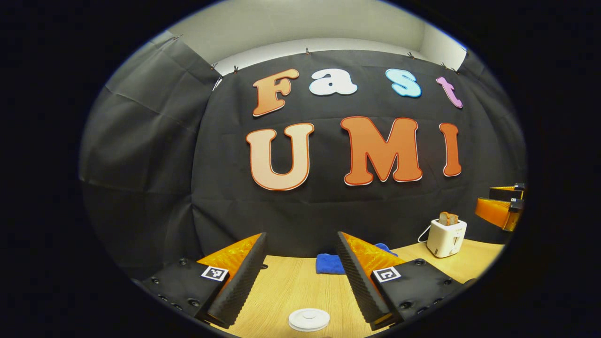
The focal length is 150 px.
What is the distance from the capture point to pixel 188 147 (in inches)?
23.87

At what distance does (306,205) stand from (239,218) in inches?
12.89

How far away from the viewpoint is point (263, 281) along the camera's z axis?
39.7 cm

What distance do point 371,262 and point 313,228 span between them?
0.56 metres

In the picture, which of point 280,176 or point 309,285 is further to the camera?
point 280,176

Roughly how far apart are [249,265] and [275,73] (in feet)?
3.29

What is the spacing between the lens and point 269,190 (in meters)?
0.64

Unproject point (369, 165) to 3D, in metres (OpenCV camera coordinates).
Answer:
(0.272, -0.027, 0.551)

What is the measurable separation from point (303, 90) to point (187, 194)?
0.84 m

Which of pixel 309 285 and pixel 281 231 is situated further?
pixel 281 231

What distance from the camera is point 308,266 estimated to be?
21.05 inches

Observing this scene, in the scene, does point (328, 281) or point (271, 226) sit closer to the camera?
point (328, 281)

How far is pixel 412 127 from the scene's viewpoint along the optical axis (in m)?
0.52

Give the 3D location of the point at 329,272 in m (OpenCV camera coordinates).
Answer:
(0.111, 0.447, 0.454)

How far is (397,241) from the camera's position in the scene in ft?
1.76

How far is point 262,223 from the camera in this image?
2.091 ft

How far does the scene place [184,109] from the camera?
0.55 m
